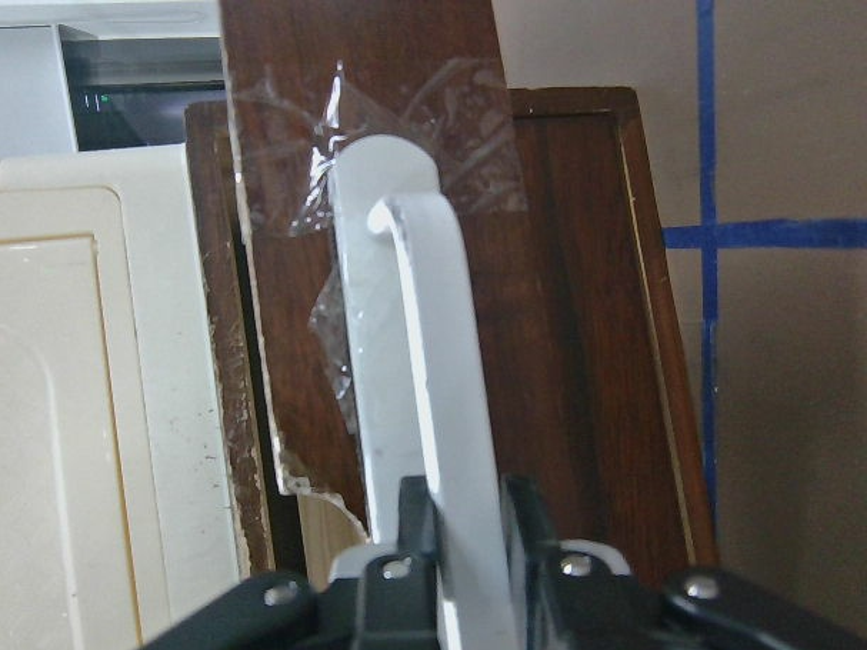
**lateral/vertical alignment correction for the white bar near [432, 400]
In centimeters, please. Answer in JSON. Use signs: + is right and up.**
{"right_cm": -0.9, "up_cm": 3.1}

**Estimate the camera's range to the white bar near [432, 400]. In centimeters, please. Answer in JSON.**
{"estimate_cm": 13.5}

